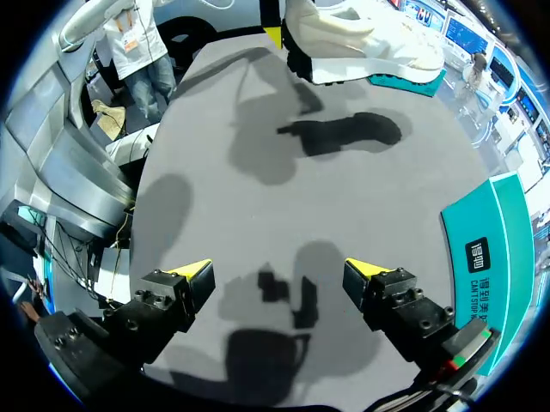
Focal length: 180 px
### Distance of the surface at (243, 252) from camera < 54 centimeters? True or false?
true

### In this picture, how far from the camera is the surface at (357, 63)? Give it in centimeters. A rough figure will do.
16 centimeters

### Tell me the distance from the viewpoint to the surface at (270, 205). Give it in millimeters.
279 millimeters

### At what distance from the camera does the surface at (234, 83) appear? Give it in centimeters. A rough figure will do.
43 centimeters

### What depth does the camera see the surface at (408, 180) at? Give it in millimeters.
285 millimeters

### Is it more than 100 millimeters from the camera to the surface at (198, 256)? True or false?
true

